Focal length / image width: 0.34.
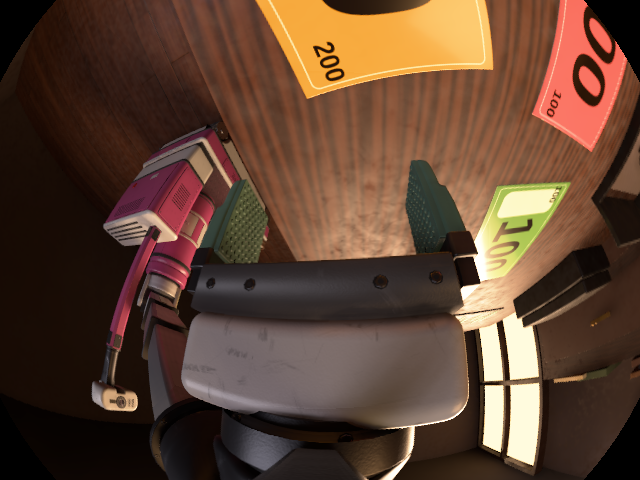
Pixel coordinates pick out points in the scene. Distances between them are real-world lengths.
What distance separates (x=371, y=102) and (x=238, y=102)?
184 mm

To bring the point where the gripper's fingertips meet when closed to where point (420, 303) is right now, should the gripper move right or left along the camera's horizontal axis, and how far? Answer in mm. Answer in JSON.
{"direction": "right", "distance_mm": 23}

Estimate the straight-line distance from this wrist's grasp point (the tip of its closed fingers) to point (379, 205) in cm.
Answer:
30.1

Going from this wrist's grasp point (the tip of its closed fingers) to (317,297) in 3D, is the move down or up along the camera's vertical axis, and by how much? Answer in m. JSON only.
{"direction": "down", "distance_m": 0.047}

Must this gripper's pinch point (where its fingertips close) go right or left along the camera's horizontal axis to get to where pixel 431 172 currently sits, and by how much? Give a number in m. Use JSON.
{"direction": "right", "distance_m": 0.050}

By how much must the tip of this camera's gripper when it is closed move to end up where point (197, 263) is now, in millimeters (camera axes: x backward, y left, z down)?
(40, 62, 41)

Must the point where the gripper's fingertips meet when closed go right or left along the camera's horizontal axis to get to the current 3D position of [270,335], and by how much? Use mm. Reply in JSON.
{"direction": "left", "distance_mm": 21}

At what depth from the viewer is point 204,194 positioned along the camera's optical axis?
106.2cm

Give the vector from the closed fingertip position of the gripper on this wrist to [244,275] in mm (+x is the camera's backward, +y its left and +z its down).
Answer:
(55, 33, 42)

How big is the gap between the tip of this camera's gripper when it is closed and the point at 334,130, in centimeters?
20.3

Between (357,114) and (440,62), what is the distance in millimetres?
140

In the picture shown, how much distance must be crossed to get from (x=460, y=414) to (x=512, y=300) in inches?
90.99

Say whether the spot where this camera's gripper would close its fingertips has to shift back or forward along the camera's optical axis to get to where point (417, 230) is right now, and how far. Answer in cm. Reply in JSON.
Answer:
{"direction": "back", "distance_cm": 2.1}

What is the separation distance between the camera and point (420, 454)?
1618mm

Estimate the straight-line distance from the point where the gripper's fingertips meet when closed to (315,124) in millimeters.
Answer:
202

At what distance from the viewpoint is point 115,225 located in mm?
639

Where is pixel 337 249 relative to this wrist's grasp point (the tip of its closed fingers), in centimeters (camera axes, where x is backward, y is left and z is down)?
(-41.8, -3.9, 5.4)

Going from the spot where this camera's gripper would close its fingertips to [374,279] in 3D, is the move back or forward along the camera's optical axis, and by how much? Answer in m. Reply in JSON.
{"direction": "back", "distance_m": 0.065}

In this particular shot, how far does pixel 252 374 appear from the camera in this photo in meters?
0.051

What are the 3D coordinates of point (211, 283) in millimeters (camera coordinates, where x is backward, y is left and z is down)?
(-73, 41, 16)
